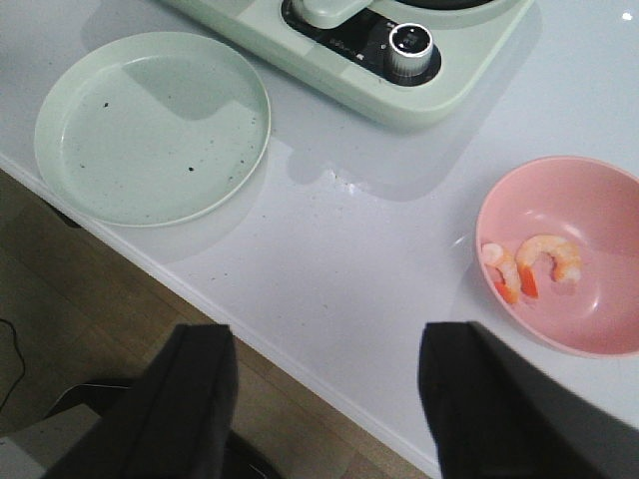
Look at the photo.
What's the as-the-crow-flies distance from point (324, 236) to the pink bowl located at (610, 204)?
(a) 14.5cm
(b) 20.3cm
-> b
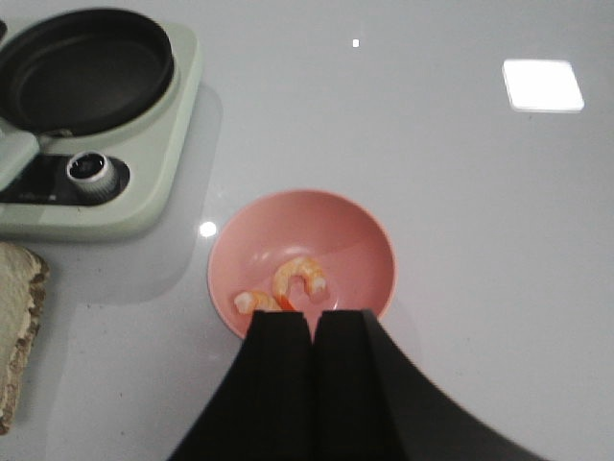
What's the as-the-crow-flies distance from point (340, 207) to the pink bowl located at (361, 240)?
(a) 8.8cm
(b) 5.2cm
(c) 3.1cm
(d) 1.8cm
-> c
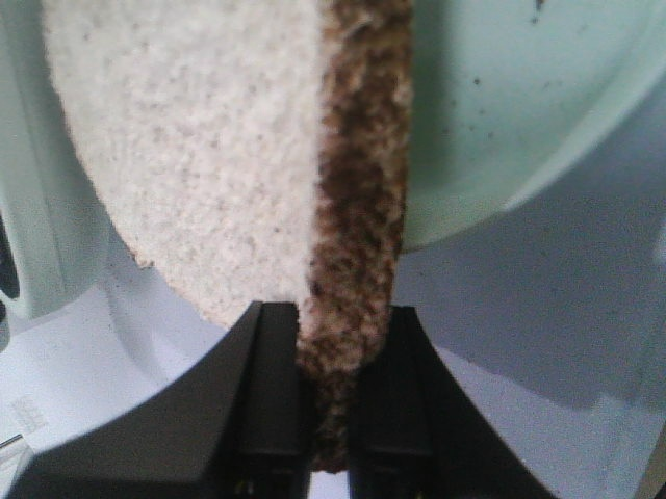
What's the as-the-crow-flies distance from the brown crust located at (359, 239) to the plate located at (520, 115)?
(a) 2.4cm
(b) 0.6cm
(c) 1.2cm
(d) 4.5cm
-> d
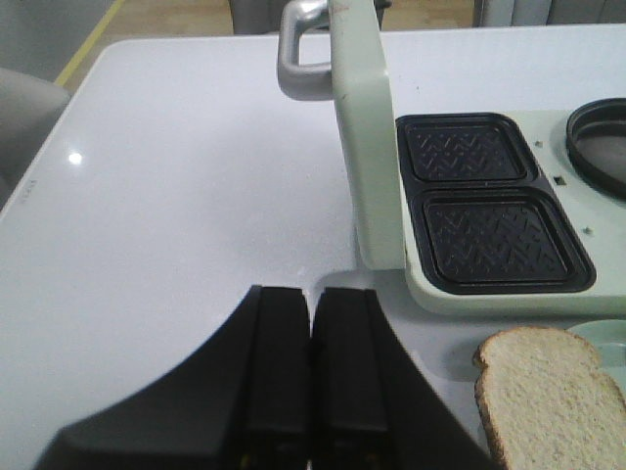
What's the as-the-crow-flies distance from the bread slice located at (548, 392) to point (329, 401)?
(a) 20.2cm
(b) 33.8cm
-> b
